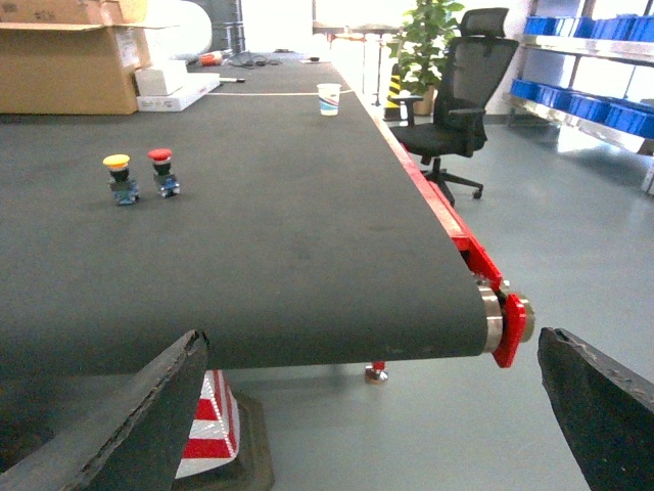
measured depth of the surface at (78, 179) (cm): 80.9
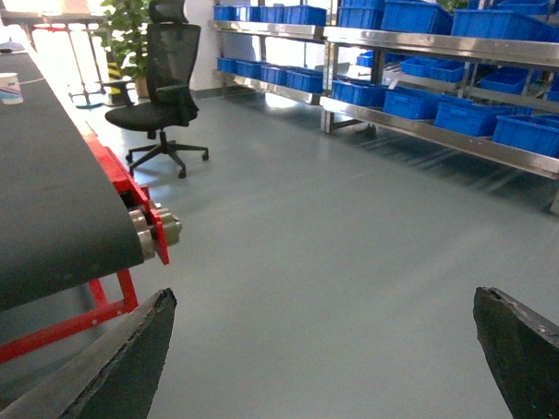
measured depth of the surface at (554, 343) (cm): 7.4
